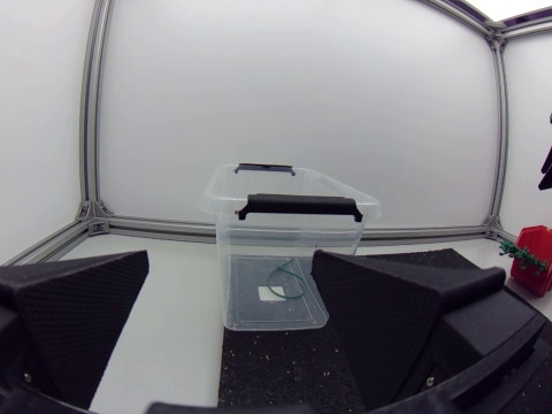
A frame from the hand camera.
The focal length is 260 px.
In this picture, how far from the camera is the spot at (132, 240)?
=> Somewhere near 21.3 in.
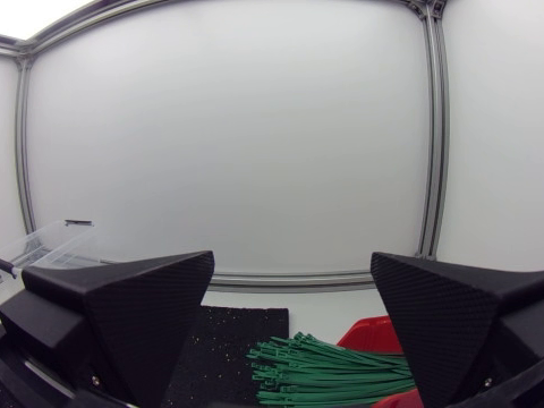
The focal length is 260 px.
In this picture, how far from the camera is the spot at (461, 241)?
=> Somewhere near 18.3 in.
